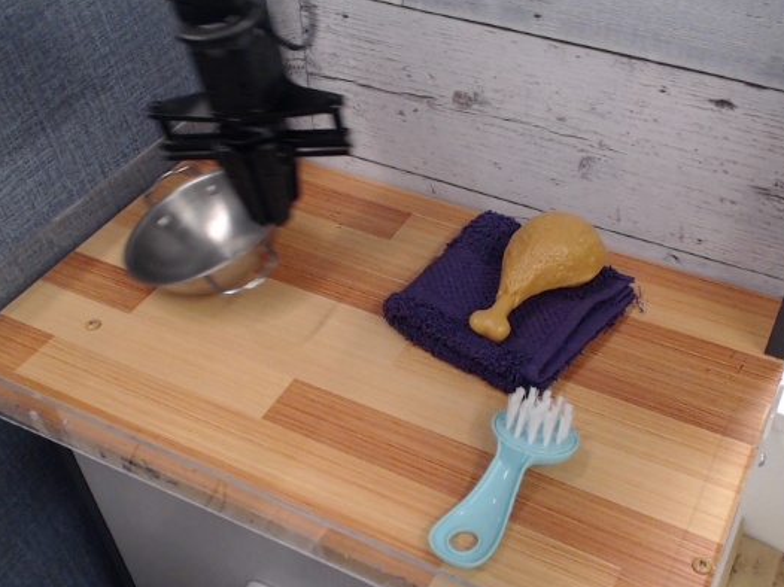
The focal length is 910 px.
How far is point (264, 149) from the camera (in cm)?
45.3
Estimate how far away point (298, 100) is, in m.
0.449
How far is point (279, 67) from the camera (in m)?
0.461
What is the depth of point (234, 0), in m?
0.405
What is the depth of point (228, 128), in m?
0.459
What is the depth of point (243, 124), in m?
0.444
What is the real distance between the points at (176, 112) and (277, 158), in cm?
5.6
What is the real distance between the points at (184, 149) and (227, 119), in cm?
4.0
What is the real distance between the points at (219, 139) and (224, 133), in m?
0.004
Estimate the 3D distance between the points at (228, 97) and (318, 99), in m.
0.043
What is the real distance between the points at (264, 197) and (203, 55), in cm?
9.2
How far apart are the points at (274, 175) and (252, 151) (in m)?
0.018
